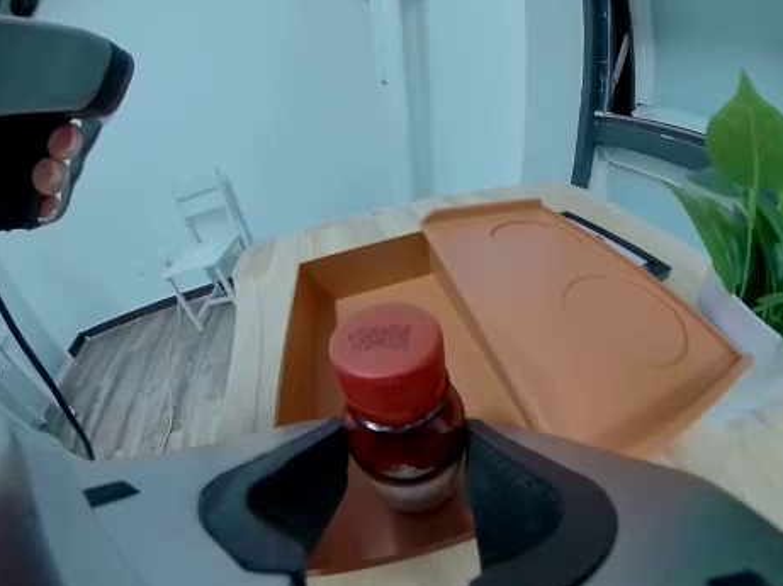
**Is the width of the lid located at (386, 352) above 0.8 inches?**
Yes.

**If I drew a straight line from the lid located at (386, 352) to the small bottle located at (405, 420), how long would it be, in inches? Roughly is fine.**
1

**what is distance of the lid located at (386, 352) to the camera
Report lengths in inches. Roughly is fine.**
3

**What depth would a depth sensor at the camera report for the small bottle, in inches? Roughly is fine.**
3

